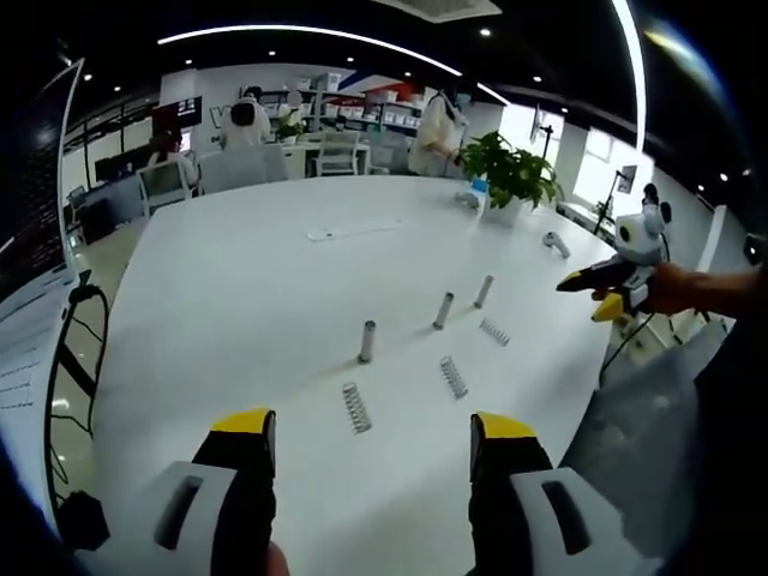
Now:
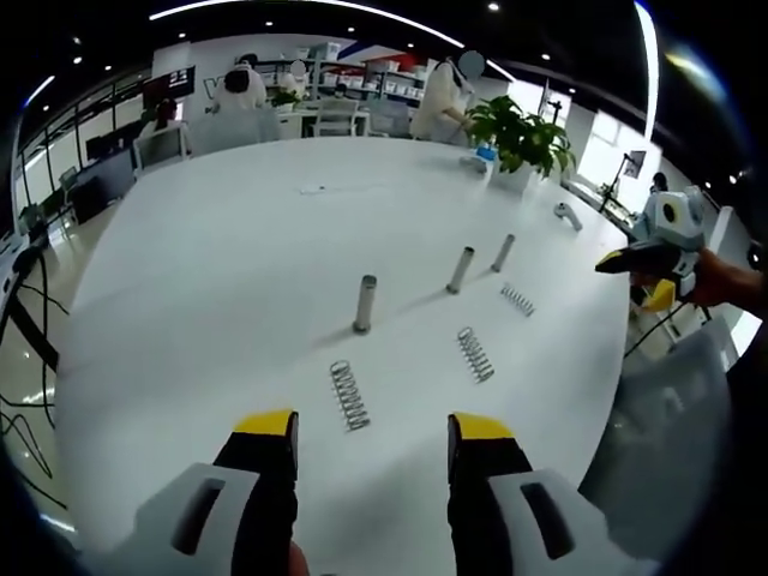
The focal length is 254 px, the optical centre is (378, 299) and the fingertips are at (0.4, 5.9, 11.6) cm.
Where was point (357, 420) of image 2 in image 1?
[362, 425]
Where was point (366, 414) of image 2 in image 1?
[370, 420]
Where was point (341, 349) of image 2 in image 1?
[348, 376]
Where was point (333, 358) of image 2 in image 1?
[343, 380]
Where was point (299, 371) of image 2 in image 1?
[307, 397]
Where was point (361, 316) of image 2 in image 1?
[365, 350]
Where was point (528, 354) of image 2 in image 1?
[500, 377]
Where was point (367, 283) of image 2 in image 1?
[369, 327]
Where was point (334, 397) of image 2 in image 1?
[345, 410]
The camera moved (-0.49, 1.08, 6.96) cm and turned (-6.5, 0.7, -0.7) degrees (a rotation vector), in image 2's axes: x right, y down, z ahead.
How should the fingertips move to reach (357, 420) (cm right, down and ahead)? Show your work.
Same point in image 1: (362, 425)
Lens distortion: too large to triangulate
Estimated depth: about 16.8 cm
Right of the camera: about -1.5 cm
Down from the camera: about 8.8 cm
Offset = (right, down, depth) - fingertips = (-1.5, 8.8, 16.8) - (0.4, 5.9, 11.6) = (-1.9, 2.9, 5.2) cm
Is that point where the fingertips would close? no
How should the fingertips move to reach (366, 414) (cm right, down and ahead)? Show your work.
Same point in image 1: (370, 420)
Lens distortion: too large to triangulate
Estimated depth: about 17.3 cm
Right of the camera: about -0.8 cm
Down from the camera: about 8.5 cm
Offset = (right, down, depth) - fingertips = (-0.8, 8.5, 17.3) - (0.4, 5.9, 11.6) = (-1.2, 2.6, 5.7) cm
Is that point where the fingertips would close? no
